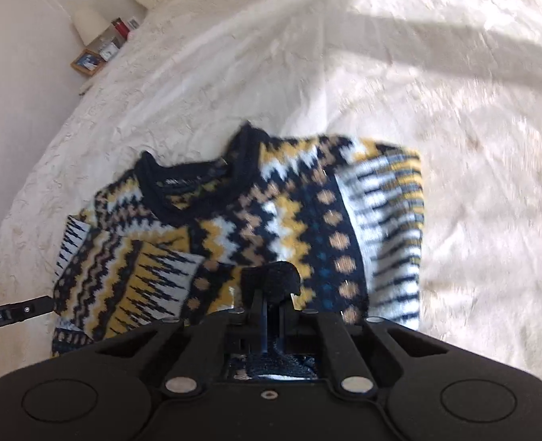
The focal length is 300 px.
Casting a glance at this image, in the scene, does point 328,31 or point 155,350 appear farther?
point 328,31

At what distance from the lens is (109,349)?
6.8 centimetres

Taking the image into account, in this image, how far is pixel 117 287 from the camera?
27.6 centimetres

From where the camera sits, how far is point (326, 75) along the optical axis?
292 millimetres

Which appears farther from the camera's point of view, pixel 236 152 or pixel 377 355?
pixel 236 152

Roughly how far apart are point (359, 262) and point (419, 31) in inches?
12.05

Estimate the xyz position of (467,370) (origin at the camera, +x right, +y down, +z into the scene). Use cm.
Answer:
(4.6, 3.4, 5.2)

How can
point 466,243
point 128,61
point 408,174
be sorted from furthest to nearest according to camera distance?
point 128,61 → point 408,174 → point 466,243

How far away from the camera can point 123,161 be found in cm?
38.0

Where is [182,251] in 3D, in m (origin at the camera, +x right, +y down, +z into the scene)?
(-0.079, 0.028, 0.259)

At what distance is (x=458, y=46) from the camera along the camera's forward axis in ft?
0.78

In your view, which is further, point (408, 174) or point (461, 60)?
point (461, 60)

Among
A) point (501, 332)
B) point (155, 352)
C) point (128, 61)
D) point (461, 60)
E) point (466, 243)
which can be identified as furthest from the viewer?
point (128, 61)

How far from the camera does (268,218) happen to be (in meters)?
0.23

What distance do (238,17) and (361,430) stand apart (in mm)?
689

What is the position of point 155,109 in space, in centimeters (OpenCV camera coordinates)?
(-19.2, -18.6, 44.7)

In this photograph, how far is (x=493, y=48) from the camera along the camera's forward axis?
0.700 feet

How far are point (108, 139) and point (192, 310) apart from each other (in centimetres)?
42.8

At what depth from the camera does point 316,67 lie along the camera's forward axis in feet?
1.01

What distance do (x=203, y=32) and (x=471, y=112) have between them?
1.939 ft

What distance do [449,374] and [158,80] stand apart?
0.63 meters

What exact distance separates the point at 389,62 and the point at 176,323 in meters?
0.31

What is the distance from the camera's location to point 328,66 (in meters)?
0.30
